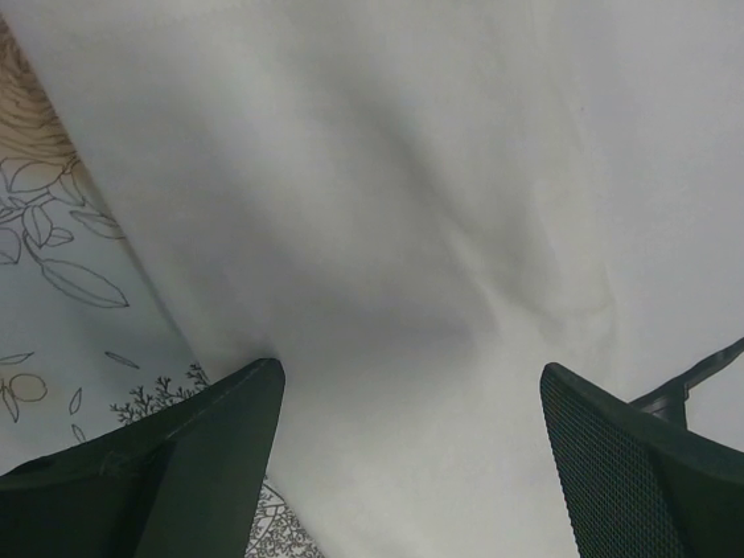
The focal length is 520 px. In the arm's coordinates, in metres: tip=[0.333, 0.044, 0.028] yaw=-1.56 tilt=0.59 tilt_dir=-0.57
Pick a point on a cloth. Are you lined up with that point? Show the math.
Cloth: at (340, 175)
Where the gripper would land: (390, 351)
Error right in the picture ≈ -0.013 m
Error up in the picture ≈ 0.055 m
Picture right, in the arm's axes = (cos(yaw), sin(yaw)) = (cos(-1.56), sin(-1.56)) = (0.011, -1.000)
Picture up, in the arm's axes = (-sin(yaw), cos(yaw)) = (1.000, 0.011)
Move = error right × picture right + error up × picture up = -0.013 × (0.011, -1.000) + 0.055 × (1.000, 0.011) = (0.055, 0.014) m
Target = tip + move = (0.333, 0.044) + (0.055, 0.014) = (0.388, 0.058) m
Distance to move = √(0.055² + 0.014²) = 0.057 m
Lined up (within 0.02 m)? 0.057 ≥ 0.02, so no
